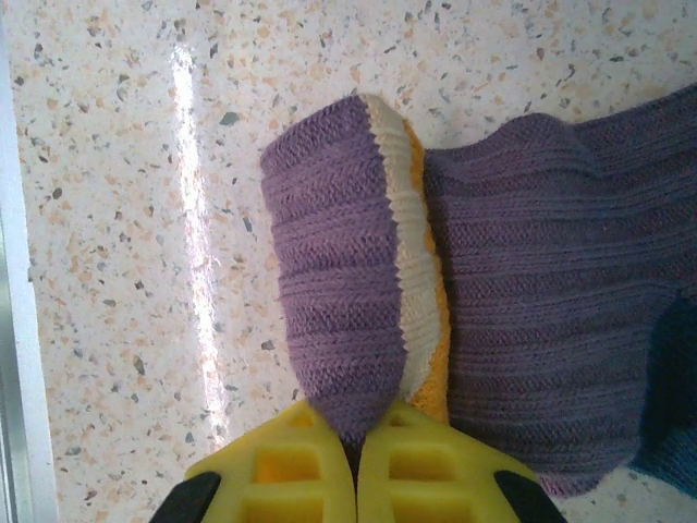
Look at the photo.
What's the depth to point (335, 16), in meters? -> 0.110
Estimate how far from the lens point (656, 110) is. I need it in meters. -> 0.098
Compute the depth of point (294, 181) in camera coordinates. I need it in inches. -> 3.2
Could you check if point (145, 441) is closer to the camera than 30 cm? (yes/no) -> yes
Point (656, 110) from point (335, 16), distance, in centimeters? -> 8.1
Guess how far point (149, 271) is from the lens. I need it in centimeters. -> 11.8
